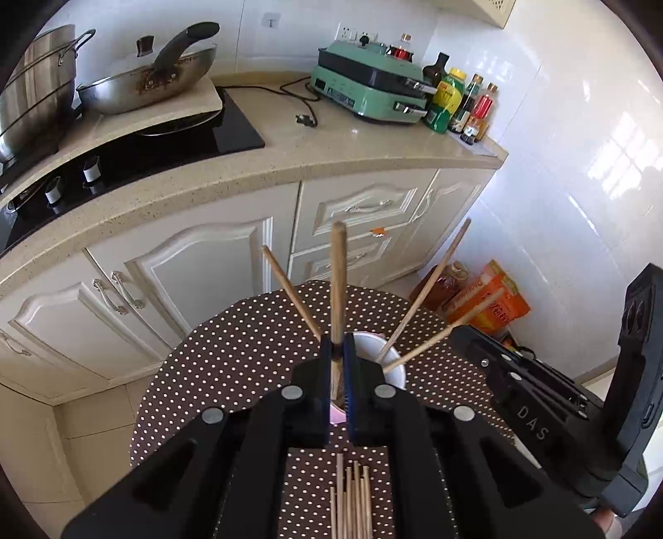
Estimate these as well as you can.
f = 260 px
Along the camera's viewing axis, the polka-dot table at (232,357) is 28.6 cm out.
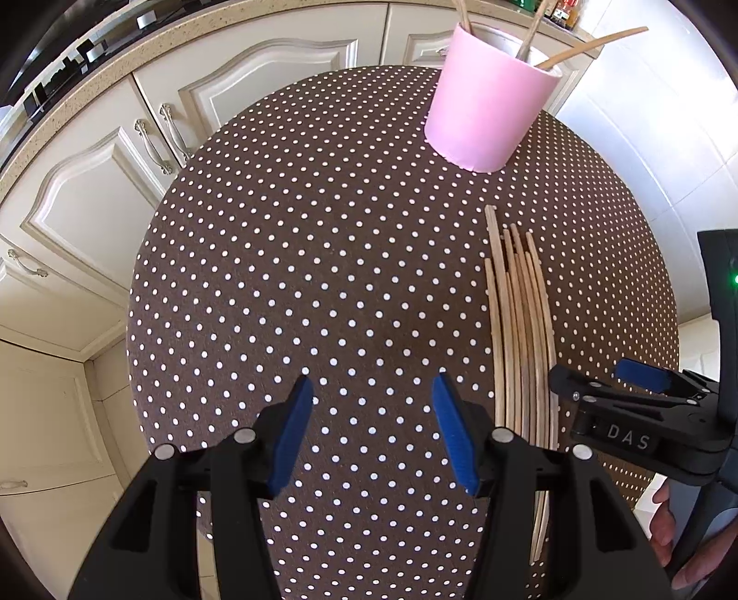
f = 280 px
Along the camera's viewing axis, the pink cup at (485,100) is 13.8 cm out.
